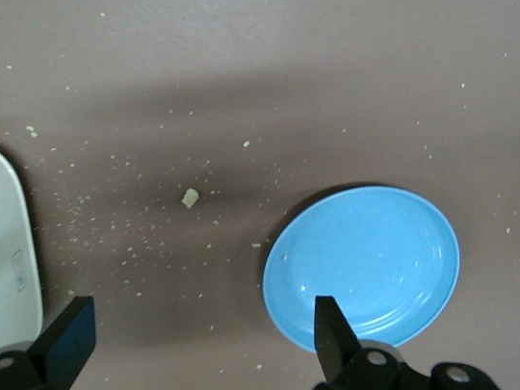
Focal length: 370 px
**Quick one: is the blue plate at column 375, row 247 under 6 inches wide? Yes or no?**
no

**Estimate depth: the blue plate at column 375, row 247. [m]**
0.384 metres

